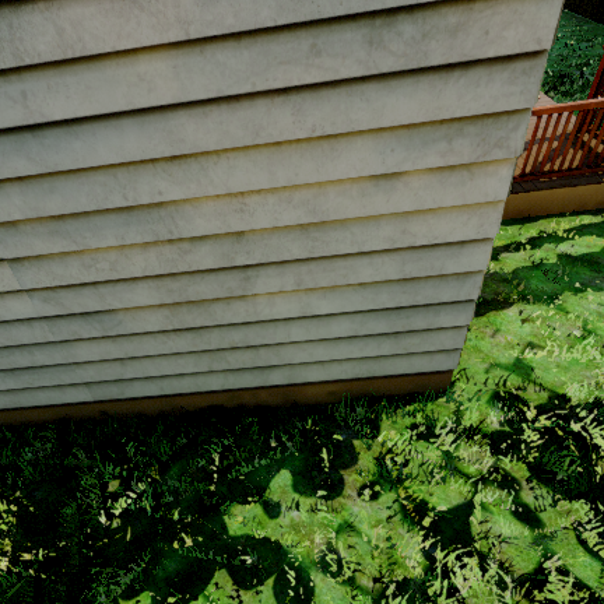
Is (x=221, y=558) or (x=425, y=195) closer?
(x=425, y=195)

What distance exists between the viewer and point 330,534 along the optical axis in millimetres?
3068

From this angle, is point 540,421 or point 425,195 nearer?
point 425,195

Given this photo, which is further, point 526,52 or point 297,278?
point 297,278

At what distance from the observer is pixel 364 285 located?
3.04 metres

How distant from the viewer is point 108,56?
1985 mm

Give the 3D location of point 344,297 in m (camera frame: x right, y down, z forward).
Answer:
(0.27, -0.03, 3.09)

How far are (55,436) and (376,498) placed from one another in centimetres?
281

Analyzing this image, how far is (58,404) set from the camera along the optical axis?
12.0ft

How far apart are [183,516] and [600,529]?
9.12ft

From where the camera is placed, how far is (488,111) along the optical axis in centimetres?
235

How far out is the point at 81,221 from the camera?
8.21 ft

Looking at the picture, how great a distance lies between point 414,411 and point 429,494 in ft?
2.30

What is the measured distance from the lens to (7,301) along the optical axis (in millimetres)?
2826

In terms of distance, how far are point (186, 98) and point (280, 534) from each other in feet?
9.29

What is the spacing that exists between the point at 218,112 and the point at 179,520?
2795 mm

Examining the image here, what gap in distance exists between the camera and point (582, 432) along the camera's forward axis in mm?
3603

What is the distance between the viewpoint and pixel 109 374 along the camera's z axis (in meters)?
3.40

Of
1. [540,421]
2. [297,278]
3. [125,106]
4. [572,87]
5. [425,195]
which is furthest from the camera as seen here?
[572,87]

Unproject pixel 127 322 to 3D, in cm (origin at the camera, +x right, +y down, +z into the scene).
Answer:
(-125, 15, 305)

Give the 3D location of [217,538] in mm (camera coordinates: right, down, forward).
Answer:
(-613, 1691, 3058)

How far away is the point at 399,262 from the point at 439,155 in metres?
0.69

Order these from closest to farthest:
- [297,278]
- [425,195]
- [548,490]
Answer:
[425,195], [297,278], [548,490]
